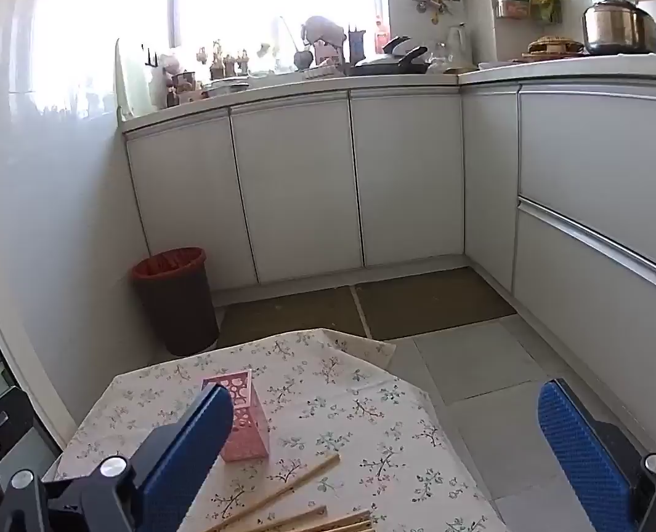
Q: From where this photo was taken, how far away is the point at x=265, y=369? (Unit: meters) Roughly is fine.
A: 0.64 meters, roughly.
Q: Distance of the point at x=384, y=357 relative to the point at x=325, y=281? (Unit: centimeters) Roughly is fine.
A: It comes to 73 centimeters.
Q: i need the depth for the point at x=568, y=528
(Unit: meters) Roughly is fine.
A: It's about 0.46 meters away.
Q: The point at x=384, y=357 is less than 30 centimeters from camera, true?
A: No
